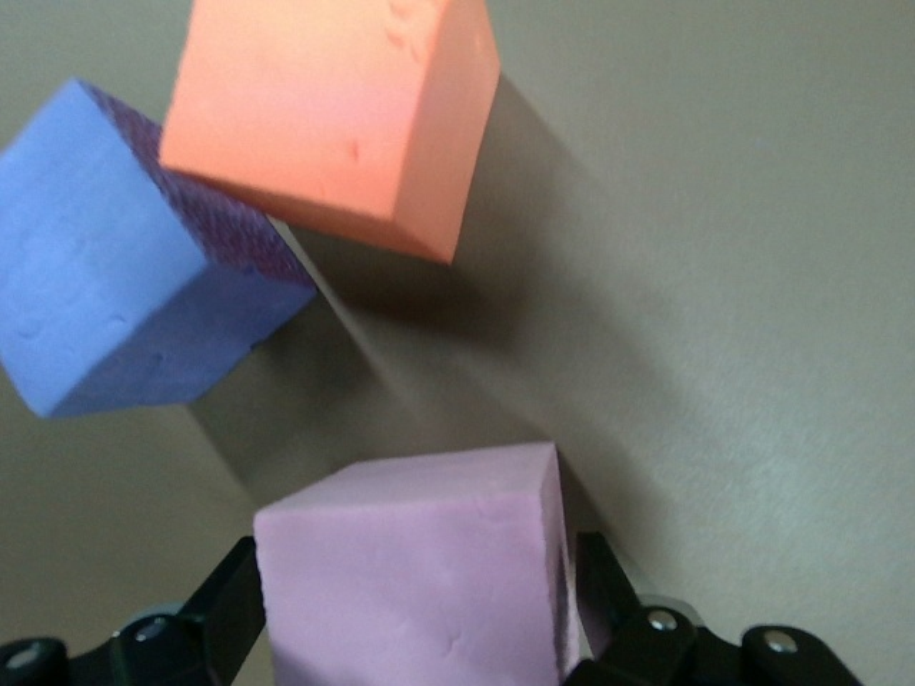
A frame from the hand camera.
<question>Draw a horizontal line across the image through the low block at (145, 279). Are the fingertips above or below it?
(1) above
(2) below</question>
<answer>(2) below</answer>
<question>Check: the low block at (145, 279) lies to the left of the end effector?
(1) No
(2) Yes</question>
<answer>(2) Yes</answer>
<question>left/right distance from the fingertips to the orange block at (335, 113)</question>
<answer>16 millimetres to the left</answer>
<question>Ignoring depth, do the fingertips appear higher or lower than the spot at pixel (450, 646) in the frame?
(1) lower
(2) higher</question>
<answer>(2) higher</answer>
